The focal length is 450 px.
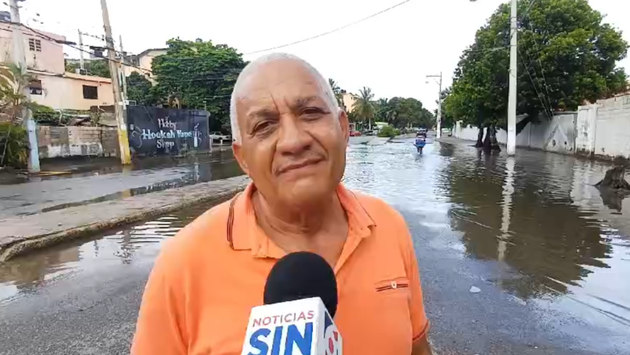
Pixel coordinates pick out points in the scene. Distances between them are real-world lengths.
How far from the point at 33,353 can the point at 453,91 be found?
3426 cm

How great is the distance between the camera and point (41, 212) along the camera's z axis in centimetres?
822

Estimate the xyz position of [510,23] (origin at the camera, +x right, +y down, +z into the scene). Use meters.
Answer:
(10.10, -7.91, 22.97)

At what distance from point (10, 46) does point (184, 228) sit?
98.0 feet

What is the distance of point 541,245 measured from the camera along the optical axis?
607 centimetres

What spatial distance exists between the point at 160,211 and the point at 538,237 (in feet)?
20.7

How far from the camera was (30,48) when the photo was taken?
91.4 ft

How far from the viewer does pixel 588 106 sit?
2139cm

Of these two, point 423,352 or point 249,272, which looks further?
point 423,352

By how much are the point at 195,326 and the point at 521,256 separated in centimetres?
535

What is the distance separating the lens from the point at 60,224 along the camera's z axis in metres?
6.93

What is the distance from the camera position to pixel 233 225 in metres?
1.24

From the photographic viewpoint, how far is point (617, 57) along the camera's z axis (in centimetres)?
2428

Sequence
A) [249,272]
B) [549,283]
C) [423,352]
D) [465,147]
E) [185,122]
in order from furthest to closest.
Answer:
[465,147] → [185,122] → [549,283] → [423,352] → [249,272]

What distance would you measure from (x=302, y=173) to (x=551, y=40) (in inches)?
1087

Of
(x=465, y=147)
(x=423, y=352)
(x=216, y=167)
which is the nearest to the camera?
(x=423, y=352)

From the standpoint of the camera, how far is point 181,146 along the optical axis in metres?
25.2

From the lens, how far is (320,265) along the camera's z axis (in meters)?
0.98

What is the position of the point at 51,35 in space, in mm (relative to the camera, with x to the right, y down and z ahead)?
(-17124, -9211, 28969)

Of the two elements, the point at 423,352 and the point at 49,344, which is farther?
the point at 49,344

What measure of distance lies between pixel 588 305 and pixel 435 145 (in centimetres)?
3360

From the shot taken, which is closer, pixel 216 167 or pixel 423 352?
pixel 423 352

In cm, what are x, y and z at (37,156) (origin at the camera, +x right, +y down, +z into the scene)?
(-1003, -77, 1609)
